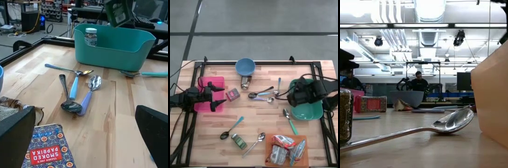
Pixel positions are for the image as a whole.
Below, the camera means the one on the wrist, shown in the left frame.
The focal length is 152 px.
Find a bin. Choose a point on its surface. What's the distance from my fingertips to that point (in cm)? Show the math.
Where the fingertips would meet: pixel (86, 112), depth ≈ 11.0 cm
Bin: pixel (115, 44), depth ≈ 64.5 cm
Forward = object depth - fingertip depth = 64.5 - 11.0 = 53.5 cm
Right of the fingertips ≈ 17.4 cm
Down from the fingertips ≈ -19.5 cm
Straight-line distance = √(forward² + right² + down²) = √(53.5² + 17.4² + (-19.5)²) = 59.5 cm
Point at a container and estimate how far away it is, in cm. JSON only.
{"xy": [120, 11], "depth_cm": 46.5}
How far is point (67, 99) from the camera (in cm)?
36.4
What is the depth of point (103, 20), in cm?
120.2
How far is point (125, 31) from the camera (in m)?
0.613
